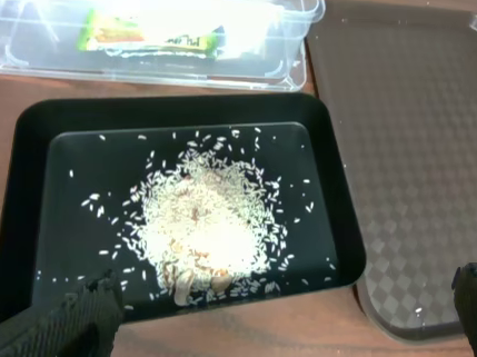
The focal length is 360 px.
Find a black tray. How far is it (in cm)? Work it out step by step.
Position in the image: (53, 234)
Edge pixels: (2, 213), (350, 202)
Apparent span = √((350 − 2)² + (213 − 202)²) = 348 px
Actual span ≈ 27.0 cm
Depth = focal length × actual span ÷ apparent span = 360 × 27.0 ÷ 348 = 27.9 cm
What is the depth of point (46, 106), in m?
0.300
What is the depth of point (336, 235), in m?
0.335
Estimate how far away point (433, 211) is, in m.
0.372
